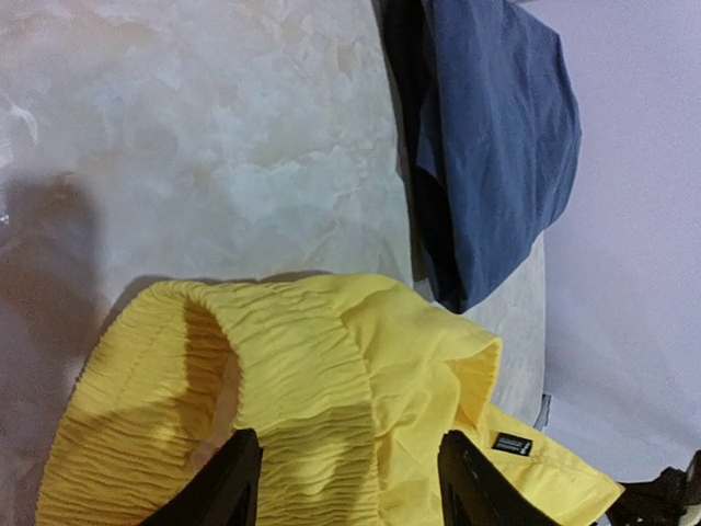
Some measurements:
Relative to the gripper's fingertips, what are the x, y and z of the small black tag? Camera axes x right, y down, z forward; units centimeters. 11.8, 8.4, 14.2
